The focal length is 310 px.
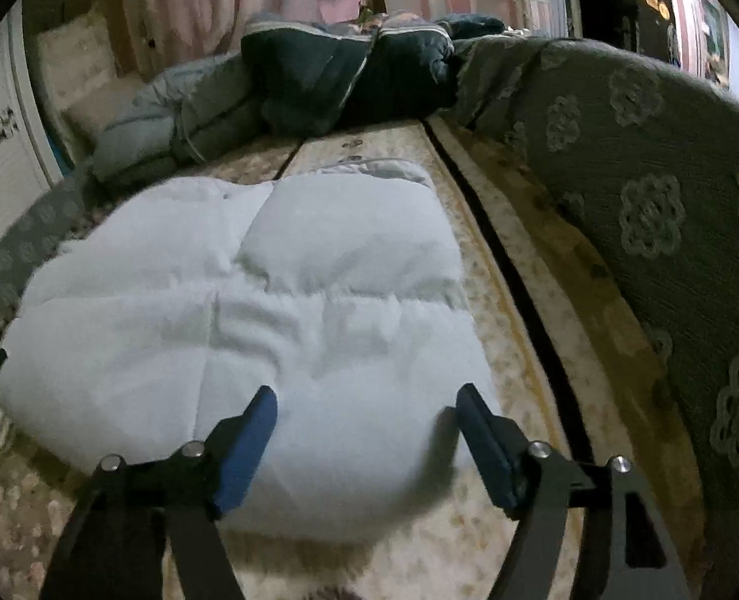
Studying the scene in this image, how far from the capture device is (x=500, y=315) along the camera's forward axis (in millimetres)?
233

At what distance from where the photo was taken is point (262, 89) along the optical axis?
66.2 cm

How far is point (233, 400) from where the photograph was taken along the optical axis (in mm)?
112

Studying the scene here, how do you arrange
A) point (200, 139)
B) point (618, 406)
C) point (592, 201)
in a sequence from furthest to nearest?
point (200, 139)
point (592, 201)
point (618, 406)

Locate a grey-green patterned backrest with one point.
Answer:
[655, 226]

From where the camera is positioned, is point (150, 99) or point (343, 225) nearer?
point (343, 225)

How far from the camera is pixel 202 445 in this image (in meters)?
0.069

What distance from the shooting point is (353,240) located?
16.6 centimetres

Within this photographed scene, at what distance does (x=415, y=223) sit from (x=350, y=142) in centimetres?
52.4

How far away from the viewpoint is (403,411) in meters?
0.115

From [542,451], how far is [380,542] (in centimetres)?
12.6

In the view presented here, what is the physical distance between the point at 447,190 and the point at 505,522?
372mm

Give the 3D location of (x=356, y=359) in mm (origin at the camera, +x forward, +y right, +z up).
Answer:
(129, -5, -25)

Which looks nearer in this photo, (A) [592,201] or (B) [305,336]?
(B) [305,336]

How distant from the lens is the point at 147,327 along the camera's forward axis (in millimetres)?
126

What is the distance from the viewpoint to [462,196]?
1.186ft

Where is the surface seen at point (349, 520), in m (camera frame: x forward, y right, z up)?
(0.095, -0.007, -0.083)

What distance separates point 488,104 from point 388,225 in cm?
45.3
